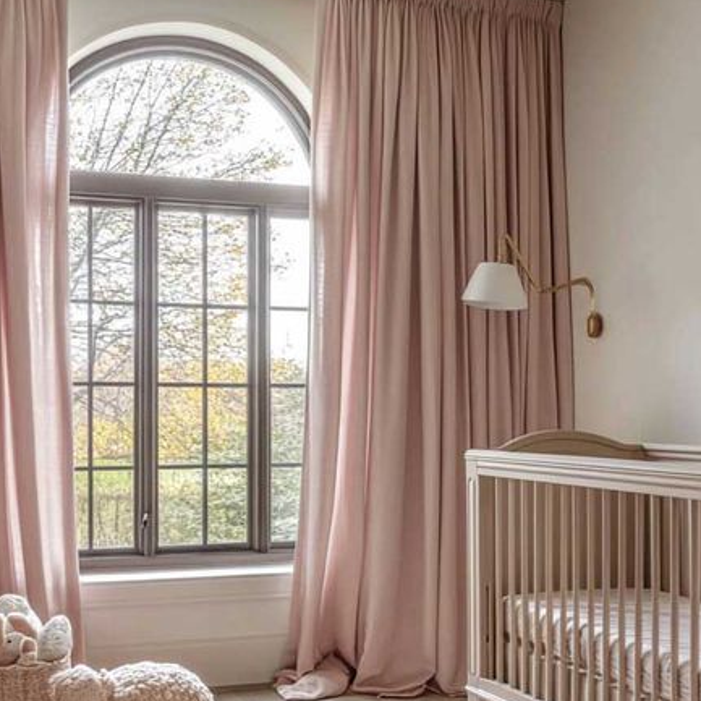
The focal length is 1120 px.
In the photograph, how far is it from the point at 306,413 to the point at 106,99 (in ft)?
4.48

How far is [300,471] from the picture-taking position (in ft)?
13.7

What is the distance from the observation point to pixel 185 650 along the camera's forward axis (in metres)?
3.84

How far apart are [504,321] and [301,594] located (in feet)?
4.02

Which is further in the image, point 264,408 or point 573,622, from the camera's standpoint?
point 264,408

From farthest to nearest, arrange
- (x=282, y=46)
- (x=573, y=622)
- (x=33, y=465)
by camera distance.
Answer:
(x=282, y=46) → (x=33, y=465) → (x=573, y=622)

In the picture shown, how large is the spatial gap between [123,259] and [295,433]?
899 mm

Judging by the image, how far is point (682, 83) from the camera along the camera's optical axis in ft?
11.8

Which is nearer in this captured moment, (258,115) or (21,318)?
(21,318)

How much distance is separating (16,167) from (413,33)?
4.83 ft

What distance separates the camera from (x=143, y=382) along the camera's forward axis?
407cm

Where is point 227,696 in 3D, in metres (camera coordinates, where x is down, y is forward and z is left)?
(1.19, 3.76, 0.42)

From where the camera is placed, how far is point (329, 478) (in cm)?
389

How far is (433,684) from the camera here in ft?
12.8

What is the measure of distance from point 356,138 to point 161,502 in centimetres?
148

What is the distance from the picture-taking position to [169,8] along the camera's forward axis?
405cm

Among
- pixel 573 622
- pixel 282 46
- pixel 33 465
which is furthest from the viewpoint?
pixel 282 46

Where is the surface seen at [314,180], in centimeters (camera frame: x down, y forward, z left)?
(-59, 397, 12)

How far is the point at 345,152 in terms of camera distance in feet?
13.1

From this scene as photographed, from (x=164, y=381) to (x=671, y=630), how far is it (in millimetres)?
2223

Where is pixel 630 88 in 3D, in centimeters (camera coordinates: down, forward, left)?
(-89, 387, -95)

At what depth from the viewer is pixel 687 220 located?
354cm

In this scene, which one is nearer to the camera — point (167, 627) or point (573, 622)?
point (573, 622)
